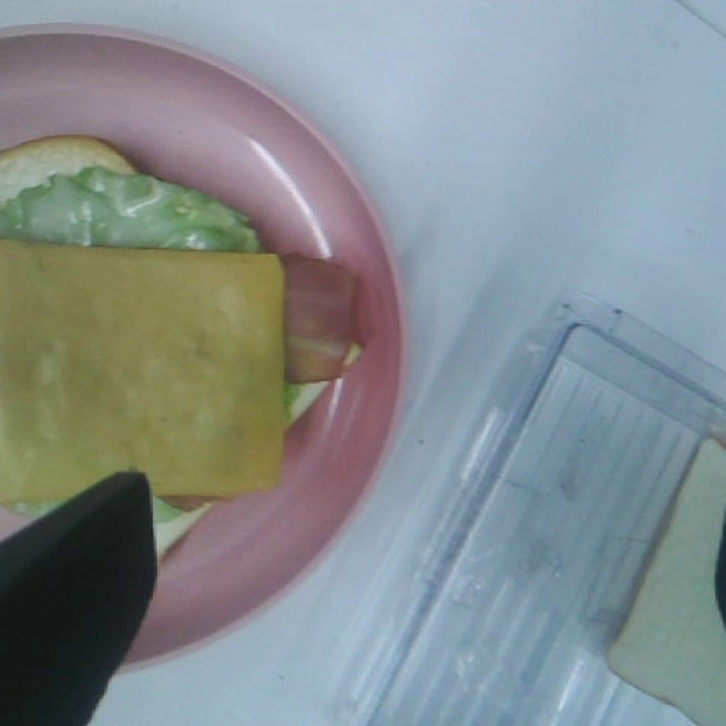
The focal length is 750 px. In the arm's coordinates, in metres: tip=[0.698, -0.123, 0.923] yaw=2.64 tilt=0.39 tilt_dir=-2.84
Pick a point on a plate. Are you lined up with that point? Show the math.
Plate: pixel (194, 121)
Spot straight below the gripper: (314, 388)
Error right in the image ≈ -0.038 m
Error up in the image ≈ 0.093 m
Image right, in the arm's axes = (cos(yaw), sin(yaw)) = (cos(2.64), sin(2.64)) = (-0.877, 0.481)
Image up, in the arm's axes = (-sin(yaw), cos(yaw)) = (-0.481, -0.877)
Move = error right * image right + error up * image up = -0.038 * (-0.877, 0.481) + 0.093 * (-0.481, -0.877) = (-0.011, -0.100) m
New position = tip + move = (0.698, -0.123) + (-0.011, -0.100) = (0.687, -0.223) m
Distance to move = sqrt((-0.011)^2 + (-0.100)^2) = 0.101 m
Lined up (within 0.02 m)? 0.101 >= 0.02, so no
